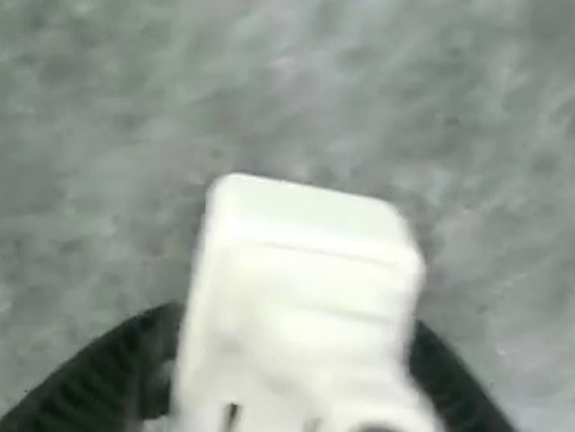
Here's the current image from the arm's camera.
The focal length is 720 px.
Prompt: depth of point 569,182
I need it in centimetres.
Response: About 11.0 cm.

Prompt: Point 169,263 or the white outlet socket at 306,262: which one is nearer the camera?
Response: The white outlet socket at 306,262.

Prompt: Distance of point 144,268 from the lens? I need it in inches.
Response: About 4.5 in.

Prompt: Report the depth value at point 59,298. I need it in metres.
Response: About 0.118 m.

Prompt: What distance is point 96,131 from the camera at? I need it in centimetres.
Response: About 10.5 cm.

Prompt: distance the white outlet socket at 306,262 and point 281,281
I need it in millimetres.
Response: About 4 mm.

